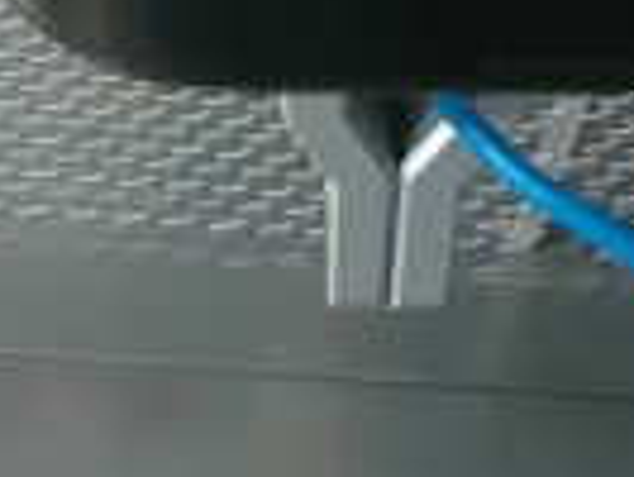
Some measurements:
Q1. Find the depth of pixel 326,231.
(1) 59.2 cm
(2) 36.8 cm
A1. 1

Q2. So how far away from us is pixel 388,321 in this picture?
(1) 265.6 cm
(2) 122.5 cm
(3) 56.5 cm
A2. 3

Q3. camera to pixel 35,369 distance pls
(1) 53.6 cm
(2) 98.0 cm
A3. 1

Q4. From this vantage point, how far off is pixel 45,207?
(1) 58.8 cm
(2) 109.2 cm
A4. 1

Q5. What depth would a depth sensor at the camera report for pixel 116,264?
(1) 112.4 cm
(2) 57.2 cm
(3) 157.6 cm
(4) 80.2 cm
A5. 2

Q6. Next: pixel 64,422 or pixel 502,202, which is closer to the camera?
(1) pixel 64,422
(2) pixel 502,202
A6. 1

